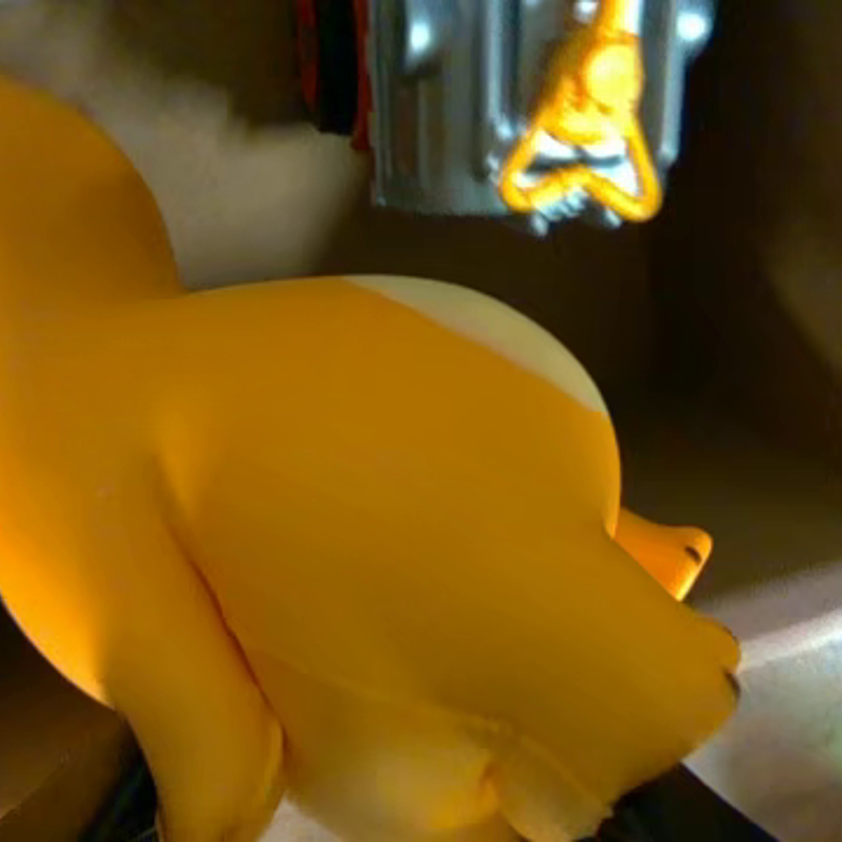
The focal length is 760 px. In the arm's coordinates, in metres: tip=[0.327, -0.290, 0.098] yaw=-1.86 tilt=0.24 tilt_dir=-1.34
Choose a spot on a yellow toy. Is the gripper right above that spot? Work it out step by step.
Yellow toy: at (270, 480)
Where the gripper would land: (293, 418)
Error right in the image ~ -0.012 m
Error up in the image ~ 0.035 m (measured parallel to the ground, though from here the point appears below the landing spot)
Image right, in the arm's axes = (cos(yaw), sin(yaw)) = (cos(-1.86), sin(-1.86)) = (-0.285, -0.958)
Image up, in the arm's axes = (-sin(yaw), cos(yaw)) = (0.958, -0.285)
Move = error right * image right + error up * image up = -0.012 * (-0.285, -0.958) + 0.035 * (0.958, -0.285) = (0.037, 0.002) m
Target = tip + move = (0.327, -0.290) + (0.037, 0.002) = (0.364, -0.288) m
Length of the move = sqrt(0.037**2 + 0.002**2) = 0.037 m
Lined up (within 0.02 m)? 0.037 >= 0.02, so no
